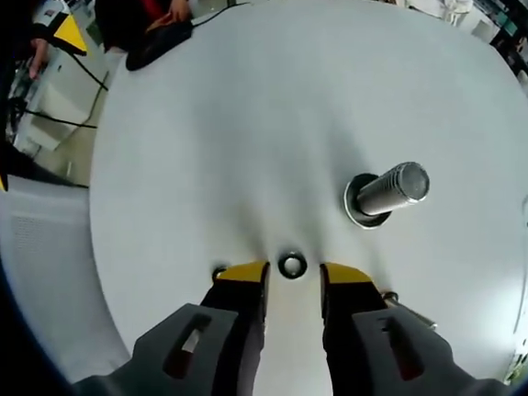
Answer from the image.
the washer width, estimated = 2 centimeters
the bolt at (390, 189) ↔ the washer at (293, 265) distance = 8 centimeters
